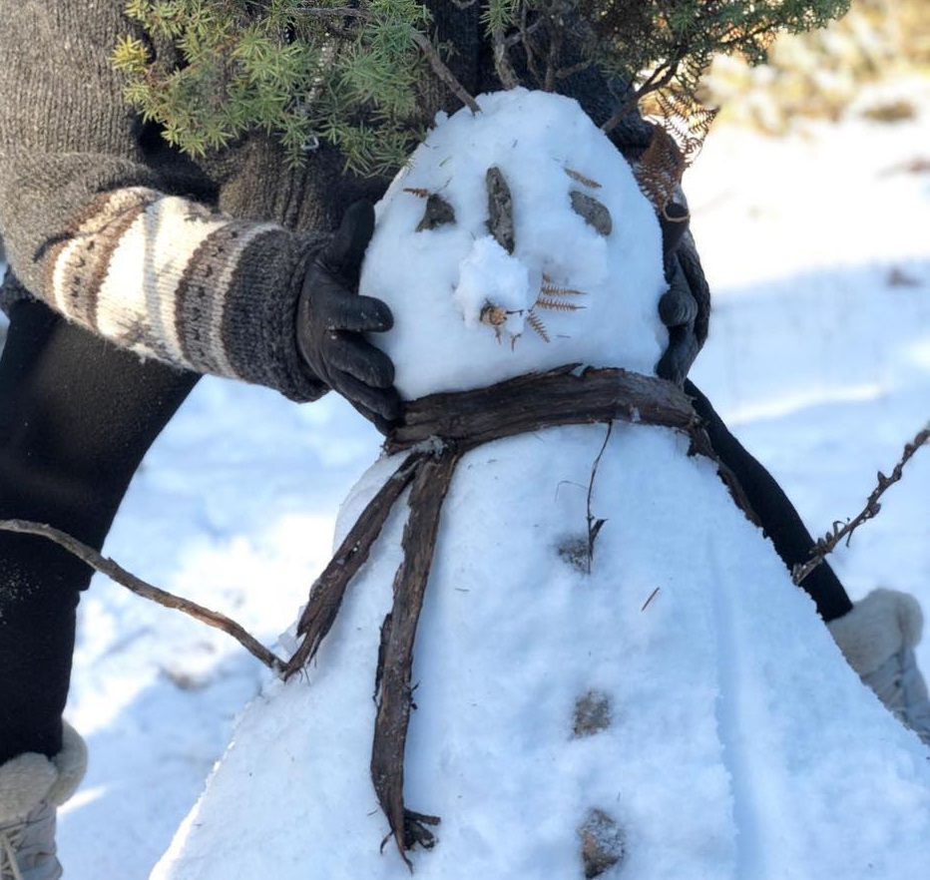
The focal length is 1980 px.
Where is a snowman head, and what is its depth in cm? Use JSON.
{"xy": [516, 250], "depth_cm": 133.1}
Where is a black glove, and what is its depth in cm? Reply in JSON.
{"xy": [348, 323], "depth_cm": 133.5}
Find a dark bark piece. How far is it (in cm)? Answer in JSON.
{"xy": [401, 652], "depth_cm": 131.0}
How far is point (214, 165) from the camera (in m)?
1.638
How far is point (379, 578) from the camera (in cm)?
136.1
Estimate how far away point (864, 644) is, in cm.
176.5
